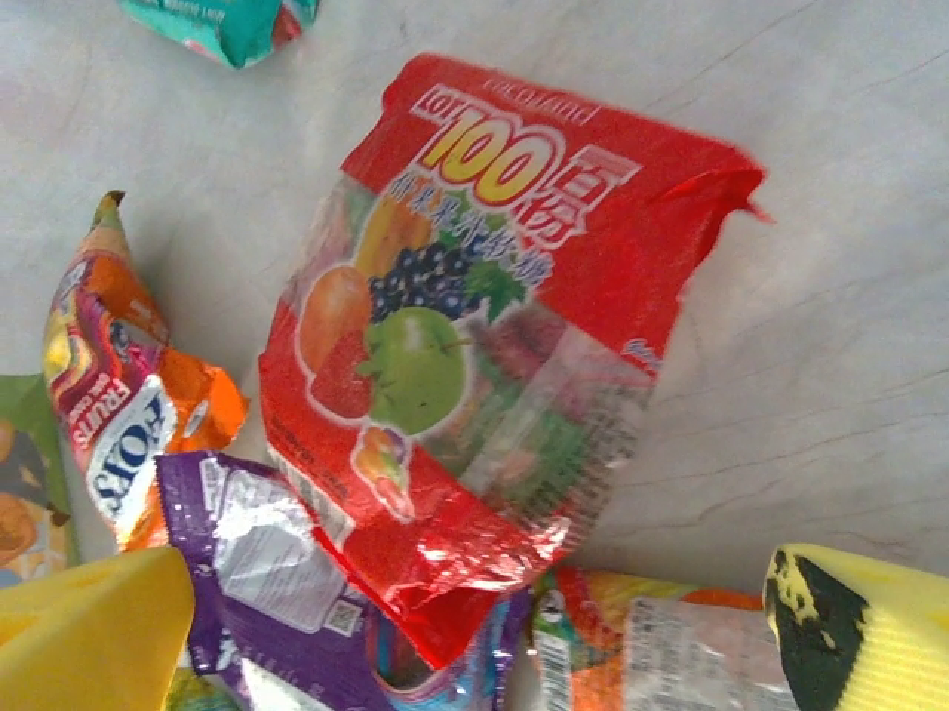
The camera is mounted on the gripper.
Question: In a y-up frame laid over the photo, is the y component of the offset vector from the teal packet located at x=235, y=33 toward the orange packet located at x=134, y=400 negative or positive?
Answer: negative

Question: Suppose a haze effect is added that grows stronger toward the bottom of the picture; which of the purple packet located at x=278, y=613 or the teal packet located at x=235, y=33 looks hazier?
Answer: the purple packet

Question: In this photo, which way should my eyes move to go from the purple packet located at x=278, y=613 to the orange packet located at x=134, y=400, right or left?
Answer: left

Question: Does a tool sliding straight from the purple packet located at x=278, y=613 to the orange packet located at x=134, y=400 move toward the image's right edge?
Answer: no

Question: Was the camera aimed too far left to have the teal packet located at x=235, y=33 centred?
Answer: no

